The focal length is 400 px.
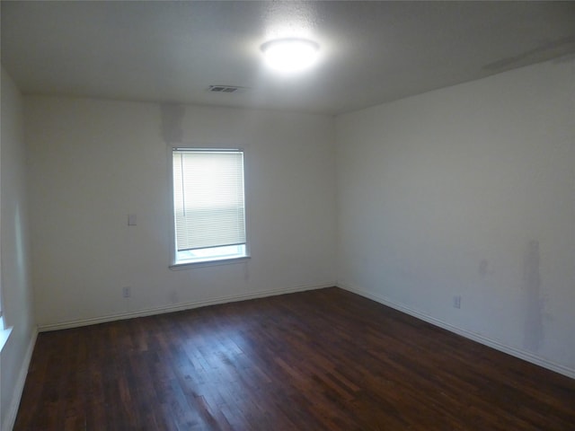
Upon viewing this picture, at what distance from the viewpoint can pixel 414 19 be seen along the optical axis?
220cm

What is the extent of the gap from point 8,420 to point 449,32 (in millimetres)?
3608

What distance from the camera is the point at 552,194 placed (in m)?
3.09

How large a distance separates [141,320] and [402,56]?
374 cm

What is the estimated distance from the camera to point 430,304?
13.9ft

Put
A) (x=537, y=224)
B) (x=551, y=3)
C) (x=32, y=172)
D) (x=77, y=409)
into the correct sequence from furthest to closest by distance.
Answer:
(x=32, y=172), (x=537, y=224), (x=77, y=409), (x=551, y=3)

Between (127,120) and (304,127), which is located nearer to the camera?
(127,120)

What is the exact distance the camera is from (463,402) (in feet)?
8.95

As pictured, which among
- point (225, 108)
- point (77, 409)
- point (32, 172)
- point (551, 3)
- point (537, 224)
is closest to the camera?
point (551, 3)

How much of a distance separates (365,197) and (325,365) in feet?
8.04

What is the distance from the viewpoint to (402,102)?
14.5ft

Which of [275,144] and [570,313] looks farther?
[275,144]

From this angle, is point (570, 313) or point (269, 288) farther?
point (269, 288)

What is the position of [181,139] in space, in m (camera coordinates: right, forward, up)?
(-1.25, 4.62, 0.89)

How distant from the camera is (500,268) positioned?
3494 mm

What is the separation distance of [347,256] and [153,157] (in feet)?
9.39

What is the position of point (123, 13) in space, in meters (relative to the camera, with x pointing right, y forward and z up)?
(-0.86, 2.07, 1.06)

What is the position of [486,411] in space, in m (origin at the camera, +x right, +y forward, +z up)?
(1.32, 2.62, -1.30)

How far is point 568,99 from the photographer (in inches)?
116

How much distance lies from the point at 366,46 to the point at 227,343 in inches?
112

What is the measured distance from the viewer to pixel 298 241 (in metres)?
5.44

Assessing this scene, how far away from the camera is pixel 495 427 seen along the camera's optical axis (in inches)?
96.6

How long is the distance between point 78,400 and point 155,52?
8.24 feet
